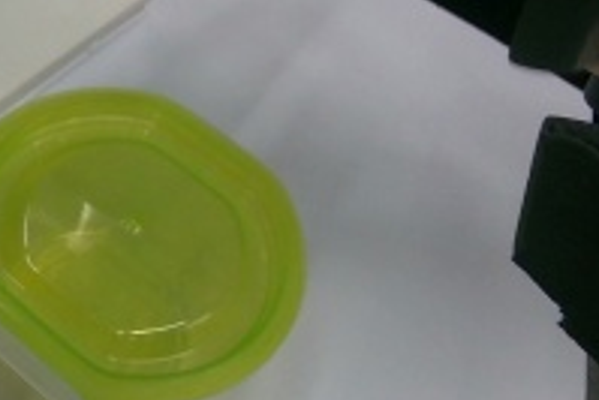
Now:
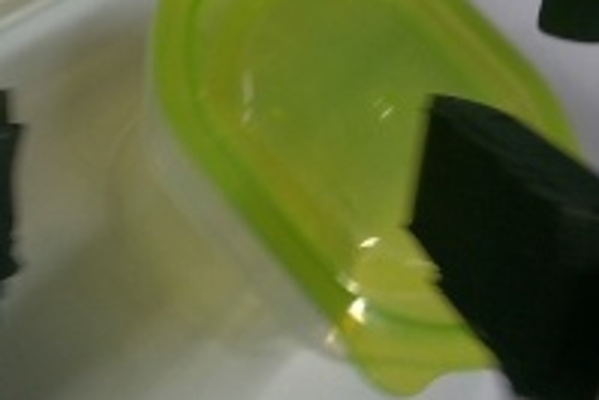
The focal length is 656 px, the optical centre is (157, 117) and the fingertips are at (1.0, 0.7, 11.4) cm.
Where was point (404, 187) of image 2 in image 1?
[155, 286]
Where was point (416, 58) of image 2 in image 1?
[164, 179]
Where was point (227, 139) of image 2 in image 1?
[6, 282]
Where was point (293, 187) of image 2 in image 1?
[59, 303]
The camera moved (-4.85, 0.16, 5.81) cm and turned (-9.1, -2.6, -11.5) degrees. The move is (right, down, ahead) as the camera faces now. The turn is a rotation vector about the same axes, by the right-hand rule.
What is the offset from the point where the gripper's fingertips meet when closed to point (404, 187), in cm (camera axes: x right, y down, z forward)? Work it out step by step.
Match in image 1: (155, 286)
Lens distortion: small
With the camera's turn undone = (155, 286) rotated by (9.1, 2.6, 11.5) degrees = (162, 178)
Disparity in x = 162 - 404 = -242 px
Pixels from centre = 162 - 157 = 5 px
Depth = (focal length · move right - pixels from centre · move ahead) / disparity = (656 · (-4.85) - 5 · 5.81) / (-242) = (-3181.6 - 29.05) / (-242) = -3210.65 / (-242) = 13.3 cm
Right of the camera = (x - centre x) · depth / focal length = (404 - 157) · 13.3 / 656 = 5.0 cm
Down from the camera = (y - centre y) · depth / focal length = (187 - 117) · 13.3 / 656 = 1.4 cm
From the fingertips = (right, down, depth) - fingertips = (5.0, 1.4, 13.3) - (1.0, 0.7, 11.4) = (4.0, 0.7, 1.9) cm
Would closing now pinch that exact spot? no
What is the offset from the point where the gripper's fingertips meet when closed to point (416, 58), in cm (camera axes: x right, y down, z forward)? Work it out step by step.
Match in image 1: (164, 179)
Lens distortion: small
With the camera's turn undone = (164, 179) rotated by (9.1, 2.6, 11.5) degrees = (192, 78)
Disparity in x = 192 - 416 = -224 px
Pixels from centre = 192 - 157 = 35 px
Depth = (focal length · move right - pixels from centre · move ahead) / disparity = (656 · (-4.85) - 35 · 5.81) / (-224) = (-3181.6 - 203.35) / (-224) = -3384.95 / (-224) = 15.1 cm
Right of the camera = (x - centre x) · depth / focal length = (416 - 157) · 15.1 / 656 = 6.0 cm
Down from the camera = (y - centre y) · depth / focal length = (58 - 117) · 15.1 / 656 = -1.4 cm
From the fingertips = (right, down, depth) - fingertips = (6.0, -1.4, 15.1) - (1.0, 0.7, 11.4) = (5.0, -2.1, 3.7) cm
Would closing now pinch that exact spot? no
